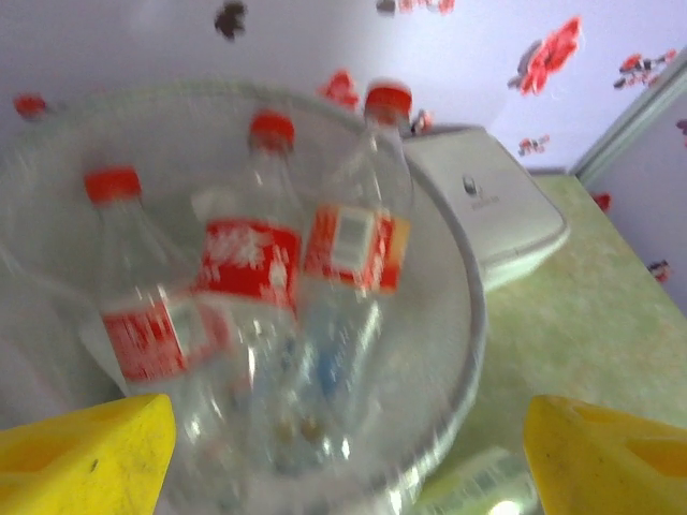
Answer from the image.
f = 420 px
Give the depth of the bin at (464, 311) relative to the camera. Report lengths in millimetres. approximately 233 millimetres
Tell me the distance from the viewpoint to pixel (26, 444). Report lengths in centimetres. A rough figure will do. approximately 7 centimetres
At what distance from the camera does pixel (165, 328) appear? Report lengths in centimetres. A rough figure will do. approximately 25 centimetres
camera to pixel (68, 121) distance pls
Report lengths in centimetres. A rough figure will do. approximately 22 centimetres
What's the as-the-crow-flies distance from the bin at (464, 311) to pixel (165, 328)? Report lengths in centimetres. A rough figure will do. approximately 17 centimetres
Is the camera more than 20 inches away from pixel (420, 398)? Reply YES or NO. NO
